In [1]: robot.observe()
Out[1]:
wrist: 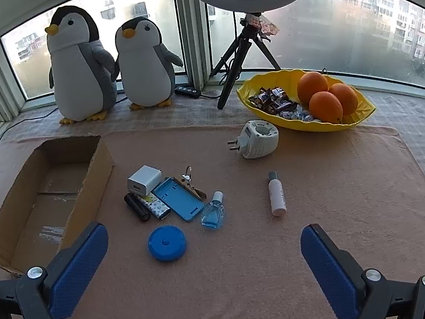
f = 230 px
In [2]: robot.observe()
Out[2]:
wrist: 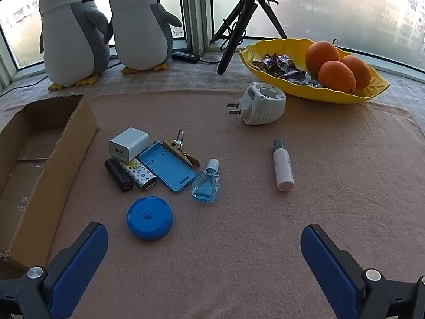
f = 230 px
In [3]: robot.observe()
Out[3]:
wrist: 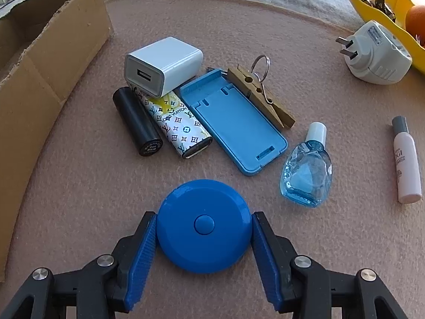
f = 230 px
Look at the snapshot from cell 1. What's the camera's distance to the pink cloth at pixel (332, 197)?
The pink cloth at pixel (332, 197) sits about 30.6 cm away.
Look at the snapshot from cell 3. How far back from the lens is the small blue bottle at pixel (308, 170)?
12.1 cm from the camera.
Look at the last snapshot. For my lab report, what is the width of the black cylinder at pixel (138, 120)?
I'd put it at 1.6 cm.
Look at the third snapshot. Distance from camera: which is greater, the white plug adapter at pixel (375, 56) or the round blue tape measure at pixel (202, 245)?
The white plug adapter is the farther one.
